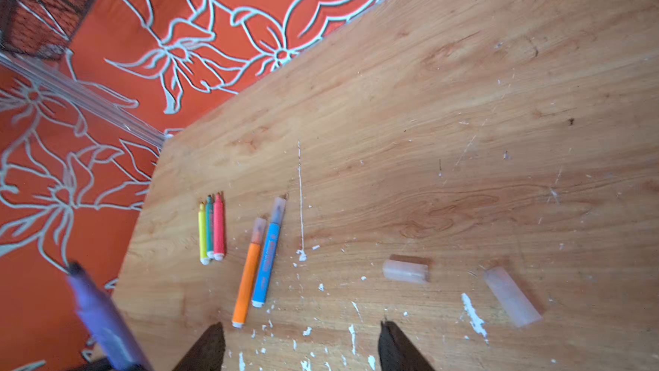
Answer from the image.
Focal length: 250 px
Q: Which way in the image would the purple pen seen at (97, 310) need to slide to cover the orange pen seen at (259, 226), right or left?
A: right
Q: Where, right or left, would the purple pen seen at (97, 310) be in a left-right mirrored copy of the picture?
A: right
